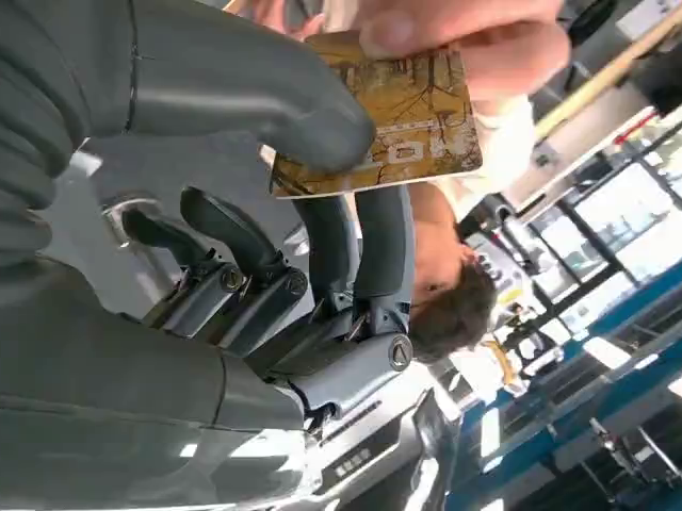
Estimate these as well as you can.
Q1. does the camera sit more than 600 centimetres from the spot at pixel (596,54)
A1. no

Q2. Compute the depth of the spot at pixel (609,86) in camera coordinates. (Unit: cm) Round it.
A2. The depth of the spot at pixel (609,86) is 254 centimetres.

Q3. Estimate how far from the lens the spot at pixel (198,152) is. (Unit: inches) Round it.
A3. The distance from the camera to the spot at pixel (198,152) is 82 inches.

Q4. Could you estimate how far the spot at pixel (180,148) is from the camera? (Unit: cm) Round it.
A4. The distance between the lens and the spot at pixel (180,148) is 198 centimetres.

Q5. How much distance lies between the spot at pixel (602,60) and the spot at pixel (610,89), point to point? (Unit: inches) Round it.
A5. A straight line from the spot at pixel (602,60) to the spot at pixel (610,89) would be 12 inches long.

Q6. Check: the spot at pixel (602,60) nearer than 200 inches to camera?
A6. yes

